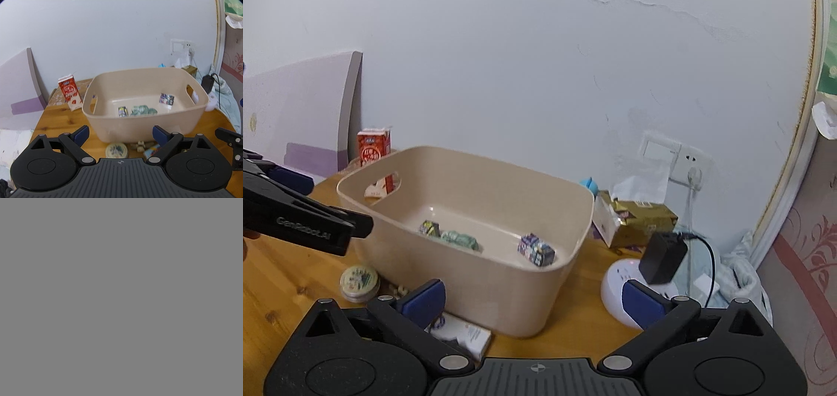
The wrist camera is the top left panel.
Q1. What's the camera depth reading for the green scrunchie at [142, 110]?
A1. 13 in

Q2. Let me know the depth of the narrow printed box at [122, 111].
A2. 14 in

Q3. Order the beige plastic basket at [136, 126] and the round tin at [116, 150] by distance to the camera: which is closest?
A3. the beige plastic basket

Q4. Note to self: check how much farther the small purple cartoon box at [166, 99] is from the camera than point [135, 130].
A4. 6 in

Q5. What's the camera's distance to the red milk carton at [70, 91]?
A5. 14 in

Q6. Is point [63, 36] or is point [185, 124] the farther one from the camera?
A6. point [63, 36]

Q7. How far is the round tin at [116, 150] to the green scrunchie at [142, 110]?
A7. 6 in

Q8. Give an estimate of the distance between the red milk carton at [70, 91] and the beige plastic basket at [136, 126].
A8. 11 in

